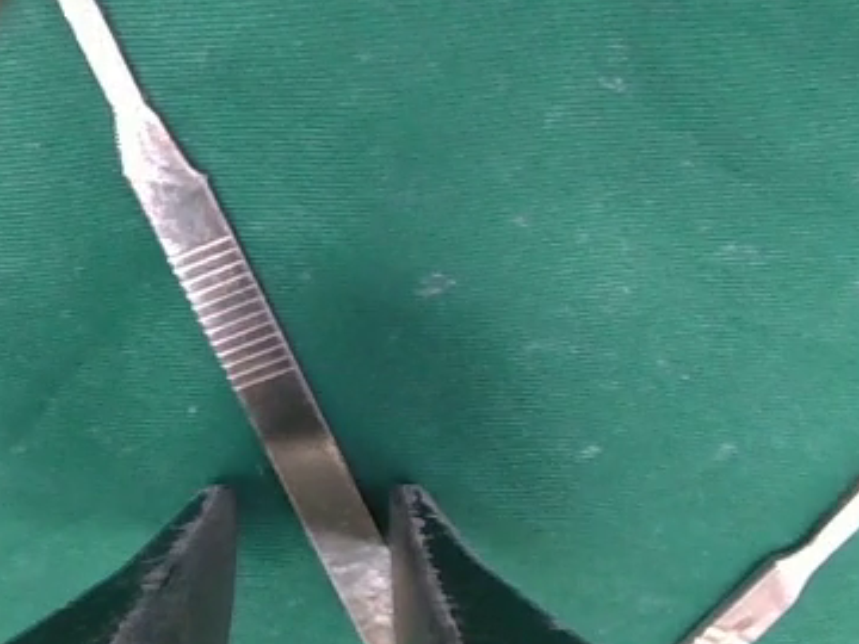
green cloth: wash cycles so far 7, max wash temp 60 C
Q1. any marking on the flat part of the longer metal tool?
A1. Yes, it has a row of parallel grooves running across it.

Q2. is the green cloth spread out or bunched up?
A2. It's spread out mostly flat.

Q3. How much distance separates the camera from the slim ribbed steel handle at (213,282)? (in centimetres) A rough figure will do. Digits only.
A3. 13

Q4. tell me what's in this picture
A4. Two slim silver metal tools that look like scalpel handles lie on a green cloth, with dark gripper fingertips at the bottom edge by the longer one.

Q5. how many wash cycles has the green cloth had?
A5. The green cloth has had 7 wash cycles so far.

